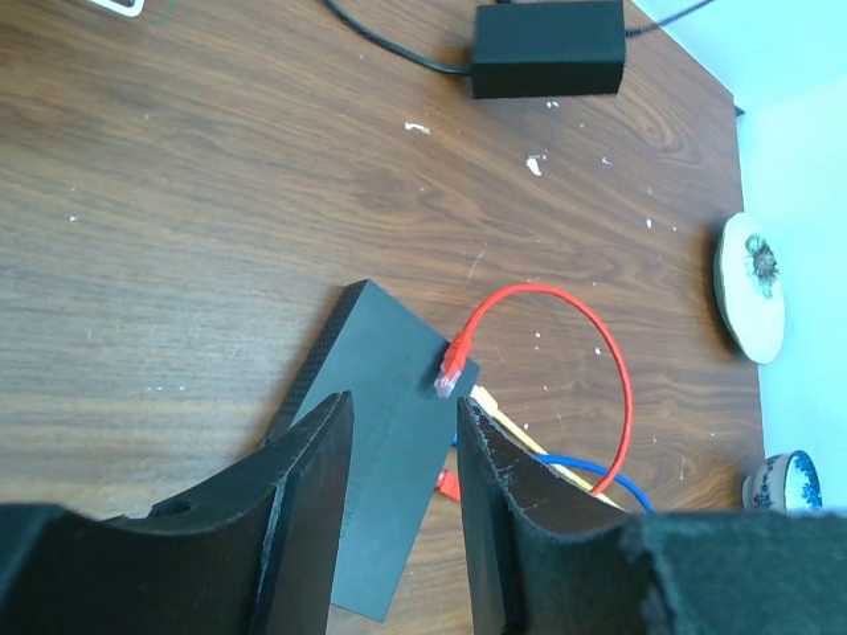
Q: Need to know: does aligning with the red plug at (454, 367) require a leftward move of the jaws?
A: no
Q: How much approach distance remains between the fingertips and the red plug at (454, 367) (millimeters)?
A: Close to 104 millimeters.
